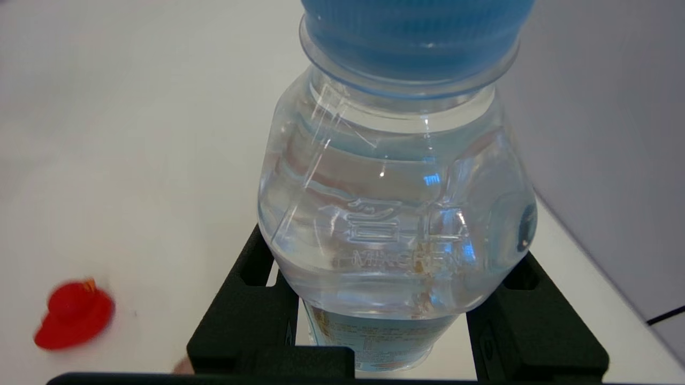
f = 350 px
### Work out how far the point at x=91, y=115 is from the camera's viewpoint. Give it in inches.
Approximately 17.0 inches.

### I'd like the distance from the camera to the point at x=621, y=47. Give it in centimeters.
25.7 centimeters.

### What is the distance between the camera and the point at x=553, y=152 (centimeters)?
The camera is 33.9 centimeters from the point at x=553, y=152.

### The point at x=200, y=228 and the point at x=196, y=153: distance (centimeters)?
It's about 10.9 centimeters.

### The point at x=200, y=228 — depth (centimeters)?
33.9 centimeters.

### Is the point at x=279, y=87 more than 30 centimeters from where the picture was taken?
yep

